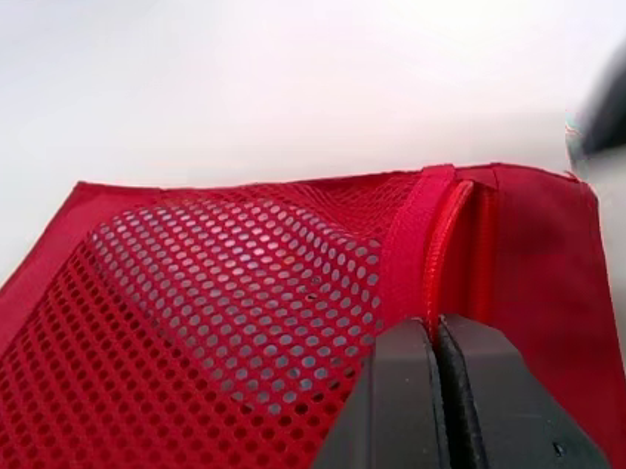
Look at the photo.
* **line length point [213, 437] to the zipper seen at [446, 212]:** 7.3 centimeters.
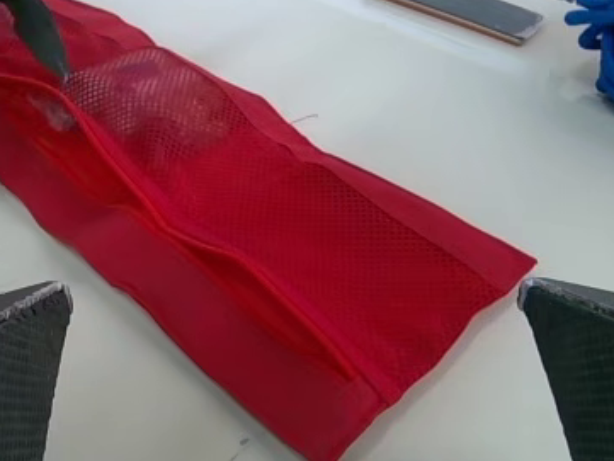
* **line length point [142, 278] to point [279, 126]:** 15.2 centimeters.
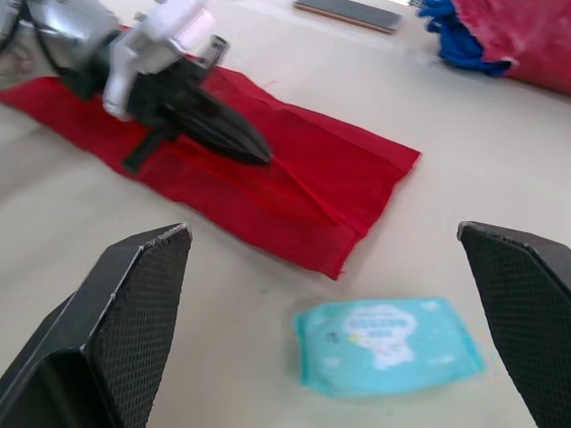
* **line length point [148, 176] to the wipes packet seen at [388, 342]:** 20.5 centimeters.
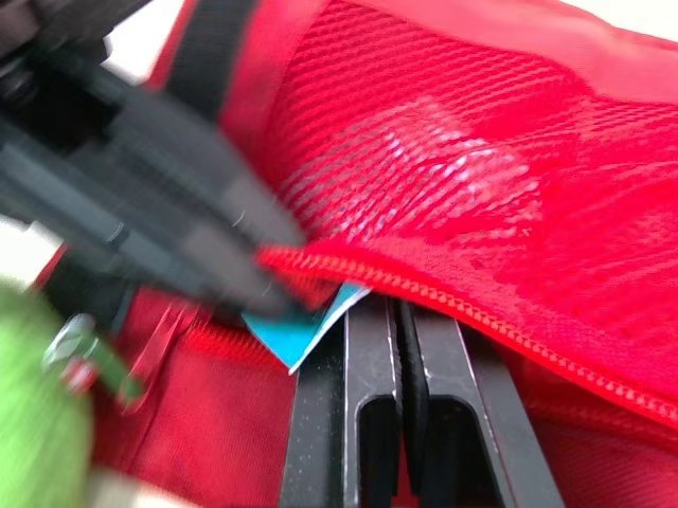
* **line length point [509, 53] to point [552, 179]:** 5.1 centimeters.
